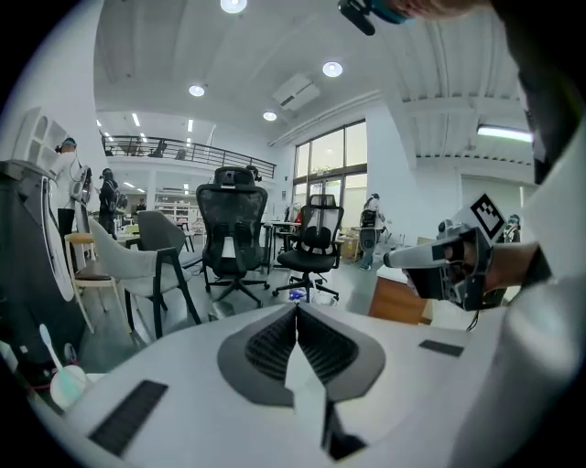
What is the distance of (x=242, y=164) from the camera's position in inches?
222.97

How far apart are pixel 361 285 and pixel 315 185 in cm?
441.1

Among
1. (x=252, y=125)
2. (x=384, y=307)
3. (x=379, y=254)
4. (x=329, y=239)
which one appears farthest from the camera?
(x=252, y=125)

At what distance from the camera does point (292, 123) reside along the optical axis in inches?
202.75

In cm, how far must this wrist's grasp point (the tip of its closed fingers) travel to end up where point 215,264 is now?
104.1

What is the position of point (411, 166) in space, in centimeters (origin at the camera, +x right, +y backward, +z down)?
(281.5, -250.1, -161.8)

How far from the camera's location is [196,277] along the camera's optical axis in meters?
1.53

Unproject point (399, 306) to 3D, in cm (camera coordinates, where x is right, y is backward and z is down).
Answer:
(78.8, -80.6, 53.9)

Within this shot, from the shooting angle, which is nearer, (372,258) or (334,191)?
(372,258)

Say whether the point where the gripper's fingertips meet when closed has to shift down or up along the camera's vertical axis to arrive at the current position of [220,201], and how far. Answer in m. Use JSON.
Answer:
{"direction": "up", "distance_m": 0.287}

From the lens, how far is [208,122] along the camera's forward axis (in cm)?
429.2

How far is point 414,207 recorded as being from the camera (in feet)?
8.63

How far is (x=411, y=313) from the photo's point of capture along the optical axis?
737mm

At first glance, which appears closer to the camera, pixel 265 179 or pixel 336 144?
pixel 336 144

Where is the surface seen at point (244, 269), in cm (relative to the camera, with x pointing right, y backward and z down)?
(-36.9, -100.2, 26.6)

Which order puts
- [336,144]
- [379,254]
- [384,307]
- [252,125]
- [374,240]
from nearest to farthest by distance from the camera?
[384,307], [374,240], [379,254], [336,144], [252,125]

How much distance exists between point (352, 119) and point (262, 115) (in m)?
3.94

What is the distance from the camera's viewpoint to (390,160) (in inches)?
116.72

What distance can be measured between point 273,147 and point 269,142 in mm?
345

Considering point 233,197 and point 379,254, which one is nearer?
point 233,197

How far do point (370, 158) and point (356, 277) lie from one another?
11.057 feet

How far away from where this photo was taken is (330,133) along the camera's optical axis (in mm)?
4719

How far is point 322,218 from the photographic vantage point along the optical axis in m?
1.59

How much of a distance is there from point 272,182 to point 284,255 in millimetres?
5779

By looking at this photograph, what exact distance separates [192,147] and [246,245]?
6142 millimetres

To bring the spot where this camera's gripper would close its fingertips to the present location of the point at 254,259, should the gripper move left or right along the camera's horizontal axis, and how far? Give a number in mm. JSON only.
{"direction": "left", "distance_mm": 321}

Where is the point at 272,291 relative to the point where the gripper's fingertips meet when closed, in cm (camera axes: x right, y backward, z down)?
(-24.1, -135.0, 57.9)
